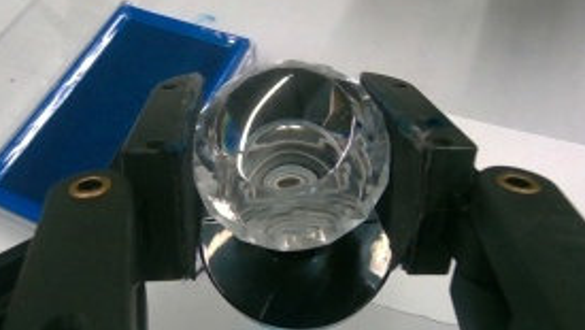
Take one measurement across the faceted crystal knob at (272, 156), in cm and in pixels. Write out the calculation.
Real size ≈ 3.6 cm
Endpoints: (194, 156), (388, 156)
Size in pixels = 388 − 194 = 194 px
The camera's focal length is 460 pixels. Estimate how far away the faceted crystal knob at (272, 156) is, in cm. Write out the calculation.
Depth = focal length × real size ÷ size in pixels = 460 × 3.6 ÷ 194 = 8.5 cm
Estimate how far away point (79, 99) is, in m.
0.237
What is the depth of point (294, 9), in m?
0.284
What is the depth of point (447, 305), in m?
0.189
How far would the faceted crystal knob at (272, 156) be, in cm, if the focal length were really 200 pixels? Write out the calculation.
Depth = focal length × real size ÷ size in pixels = 200 × 3.6 ÷ 194 = 3.7 cm
